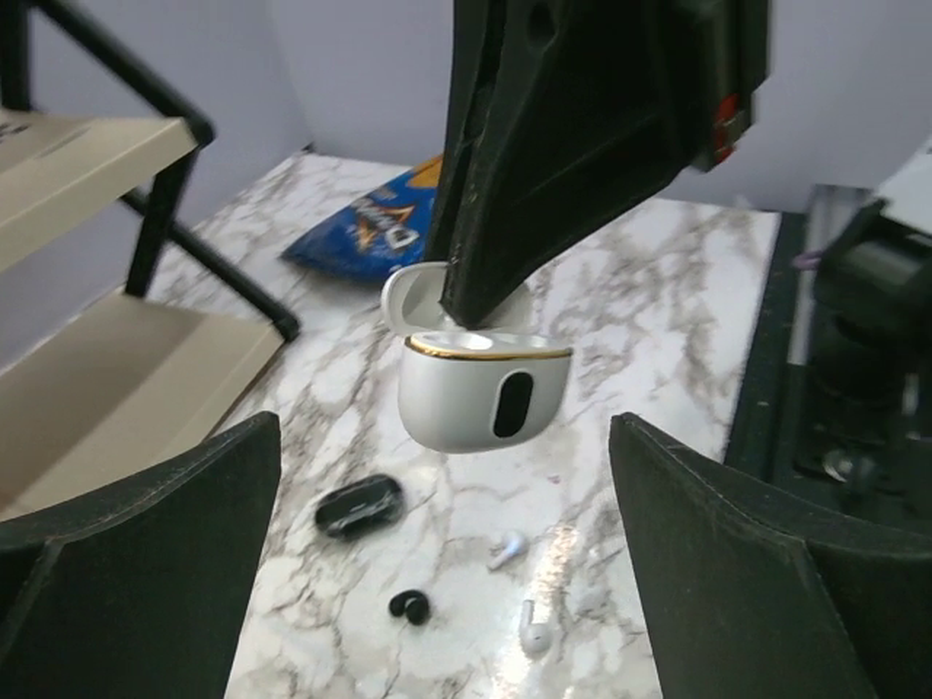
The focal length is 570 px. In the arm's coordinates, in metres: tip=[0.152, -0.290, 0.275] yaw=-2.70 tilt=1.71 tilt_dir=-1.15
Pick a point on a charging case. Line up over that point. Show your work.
Charging case: pixel (484, 389)
Where the gripper would land: (445, 428)
Error right in the image: about 0.011 m
Error up in the image: about 0.005 m
Image right, in the arm's axes = (cos(yaw), sin(yaw)) = (cos(-2.70), sin(-2.70)) = (-0.904, -0.427)
Image up, in the arm's axes = (-sin(yaw), cos(yaw)) = (0.427, -0.904)
Move = error right * image right + error up * image up = 0.011 * (-0.904, -0.427) + 0.005 * (0.427, -0.904) = (-0.008, -0.009) m
Target = tip + move = (0.152, -0.290) + (-0.008, -0.009) = (0.144, -0.299) m
Distance to move = sqrt((-0.008)^2 + (-0.009)^2) = 0.012 m
Lined up before moving (within 0.02 m)? 0.012 < 0.02, so yes
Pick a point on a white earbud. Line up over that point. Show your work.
White earbud: pixel (535, 637)
Where the gripper would land: (445, 428)
Error right in the image: about 0.016 m
Error up in the image: about 0.042 m, after correcting for the viewing angle (in raw pixels, the point is below the landing spot)
Image right, in the arm's axes = (cos(yaw), sin(yaw)) = (cos(-2.70), sin(-2.70)) = (-0.904, -0.427)
Image up, in the arm's axes = (-sin(yaw), cos(yaw)) = (0.427, -0.904)
Move = error right * image right + error up * image up = 0.016 * (-0.904, -0.427) + 0.042 * (0.427, -0.904) = (0.003, -0.045) m
Target = tip + move = (0.152, -0.290) + (0.003, -0.045) = (0.155, -0.335) m
Distance to move = sqrt(0.003^2 + (-0.045)^2) = 0.045 m
Lined up before moving (within 0.02 m)? 0.045 >= 0.02, so no
